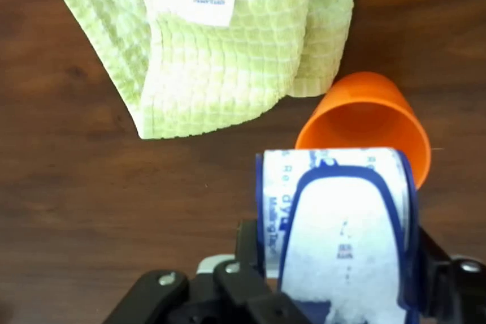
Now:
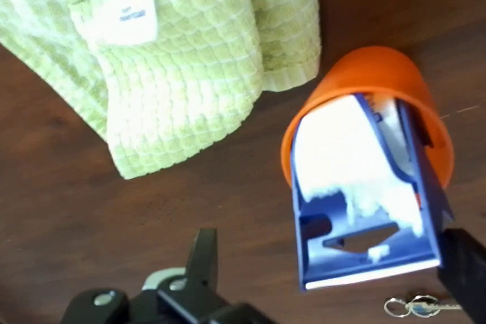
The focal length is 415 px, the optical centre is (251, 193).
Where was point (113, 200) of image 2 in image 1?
[104, 158]
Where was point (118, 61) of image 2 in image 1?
[169, 33]
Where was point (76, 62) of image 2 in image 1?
[118, 23]
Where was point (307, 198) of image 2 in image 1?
moved
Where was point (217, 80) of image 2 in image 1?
[256, 72]
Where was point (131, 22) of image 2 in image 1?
[206, 6]
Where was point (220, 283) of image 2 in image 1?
[181, 259]
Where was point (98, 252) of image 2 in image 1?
[68, 206]
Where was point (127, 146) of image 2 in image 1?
[157, 108]
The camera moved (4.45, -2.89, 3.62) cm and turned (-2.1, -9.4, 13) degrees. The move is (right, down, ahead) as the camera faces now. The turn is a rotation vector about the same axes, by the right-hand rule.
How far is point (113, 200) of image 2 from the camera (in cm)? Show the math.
Match in image 1: (104, 158)
Lens distortion: small
Without the rotation = (104, 158) rotated by (2.1, 9.4, -13) degrees = (171, 170)
Parallax in x = 171 - 113 = 58 px
Pixels from centre = 171 - 251 = -80 px
Depth = (focal length * move right - pixels from centre * move ahead) / parallax = (415 * 4.45 - (-80) * 3.62) / 58 = (1846.75 - (-289.6)) / 58 = 2136.35 / 58 = 36.8 cm
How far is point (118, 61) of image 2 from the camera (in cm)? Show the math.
Match in image 1: (169, 33)
Lens distortion: small
Without the rotation = (169, 33) rotated by (2.1, 9.4, -13) degrees = (202, 35)
Parallax in x = 202 - 118 = 84 px
Pixels from centre = 202 - 251 = -49 px
Depth = (focal length * move right - pixels from centre * move ahead) / parallax = (415 * 4.45 - (-49) * 3.62) / 84 = (1846.75 - (-177.38)) / 84 = 2024.13 / 84 = 24.1 cm
